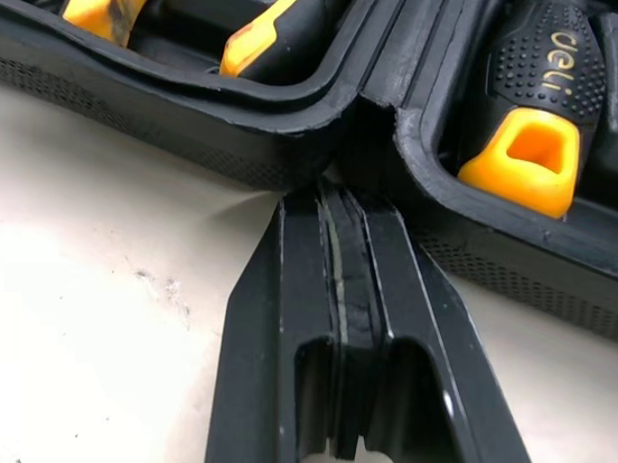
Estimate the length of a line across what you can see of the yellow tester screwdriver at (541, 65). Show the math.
True size ≈ 2.4 cm
Opposite edges: (489, 48), (604, 86)
Size in pixels = √((604 − 489)² + (86 − 48)²) = 121 px
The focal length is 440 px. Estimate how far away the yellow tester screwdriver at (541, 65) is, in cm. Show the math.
Distance from the camera = focal length × true size ÷ size in pixels = 440 × 2.4 ÷ 121 = 8.7 cm
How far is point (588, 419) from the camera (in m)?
0.084
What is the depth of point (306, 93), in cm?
7.2
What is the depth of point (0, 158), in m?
0.098
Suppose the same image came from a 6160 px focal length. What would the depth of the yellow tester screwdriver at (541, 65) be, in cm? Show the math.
Distance from the camera = focal length × true size ÷ size in pixels = 6160 × 2.4 ÷ 121 = 122.2 cm
